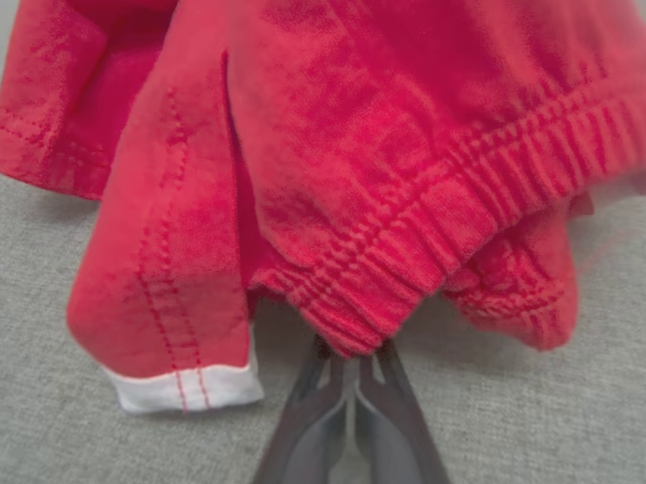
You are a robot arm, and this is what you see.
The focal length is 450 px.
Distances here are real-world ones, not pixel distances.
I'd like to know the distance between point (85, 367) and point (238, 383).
0.048 metres.

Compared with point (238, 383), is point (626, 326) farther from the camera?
Yes.

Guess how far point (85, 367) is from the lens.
0.111 metres.

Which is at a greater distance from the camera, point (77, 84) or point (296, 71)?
Point (77, 84).

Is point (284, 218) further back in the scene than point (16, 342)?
No.

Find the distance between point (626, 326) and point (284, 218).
0.094 metres.

